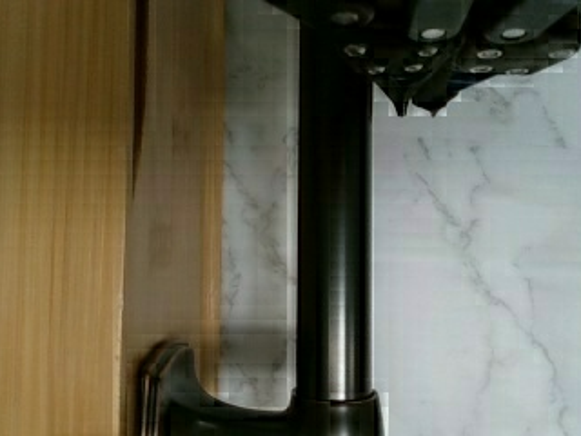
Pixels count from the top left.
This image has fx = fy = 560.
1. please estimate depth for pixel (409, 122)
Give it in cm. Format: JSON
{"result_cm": 22.9}
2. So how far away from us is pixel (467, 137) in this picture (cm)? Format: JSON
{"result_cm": 22.7}
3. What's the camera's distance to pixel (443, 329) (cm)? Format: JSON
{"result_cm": 22.7}
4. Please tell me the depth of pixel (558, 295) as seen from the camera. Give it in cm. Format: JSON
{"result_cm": 22.3}
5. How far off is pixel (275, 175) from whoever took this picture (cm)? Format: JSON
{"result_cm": 23.1}
